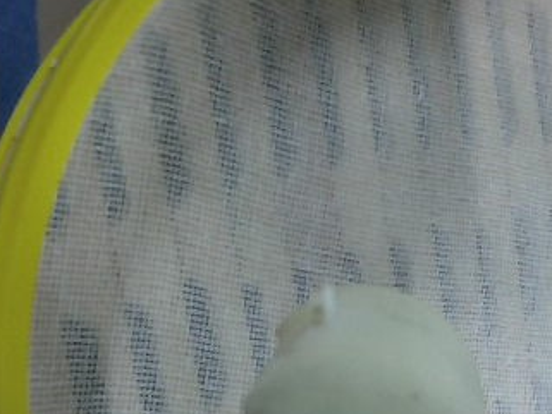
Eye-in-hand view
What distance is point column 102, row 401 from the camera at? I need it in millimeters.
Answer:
About 191 mm
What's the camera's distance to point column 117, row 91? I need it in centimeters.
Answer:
About 18.5 cm
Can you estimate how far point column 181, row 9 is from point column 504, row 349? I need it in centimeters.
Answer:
About 13.8 cm
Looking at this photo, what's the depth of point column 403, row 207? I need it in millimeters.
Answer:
About 222 mm
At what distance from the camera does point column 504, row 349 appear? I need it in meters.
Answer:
About 0.239 m
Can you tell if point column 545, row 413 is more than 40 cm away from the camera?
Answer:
No
